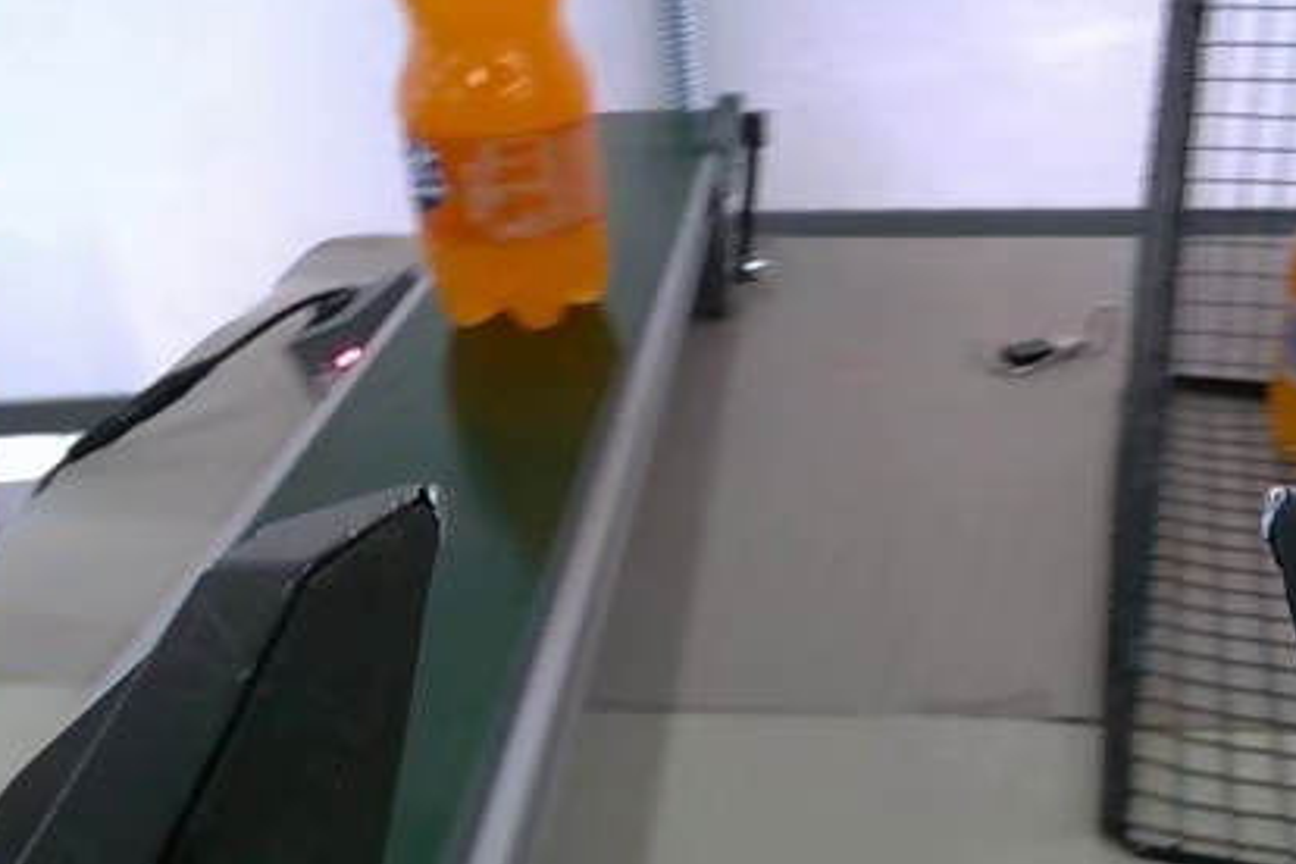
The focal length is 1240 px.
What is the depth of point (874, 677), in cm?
37.1
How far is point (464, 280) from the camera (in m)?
0.412
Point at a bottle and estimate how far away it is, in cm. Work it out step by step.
Pixel: (493, 61)
Endpoints: (403, 79), (576, 52)
Apparent span = √((576 − 403)² + (79 − 52)²) = 175 px
Physical span ≈ 5.4 cm
Depth = focal length × physical span ÷ apparent span = 1240 × 5.4 ÷ 175 = 38.3 cm
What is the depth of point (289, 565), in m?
0.079
